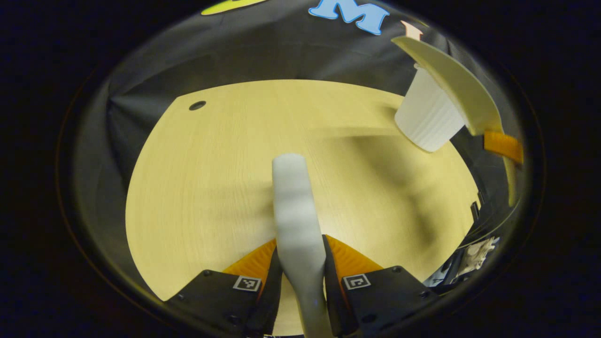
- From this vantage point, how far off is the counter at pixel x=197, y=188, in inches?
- 8.5 inches.
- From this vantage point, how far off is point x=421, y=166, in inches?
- 12.1 inches.
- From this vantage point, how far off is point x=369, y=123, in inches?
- 14.7 inches.
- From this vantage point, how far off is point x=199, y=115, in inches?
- 12.9 inches.
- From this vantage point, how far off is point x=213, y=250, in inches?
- 6.4 inches.
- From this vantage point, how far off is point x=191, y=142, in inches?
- 10.6 inches.
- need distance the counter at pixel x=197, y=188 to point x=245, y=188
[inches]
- 3.6 inches.
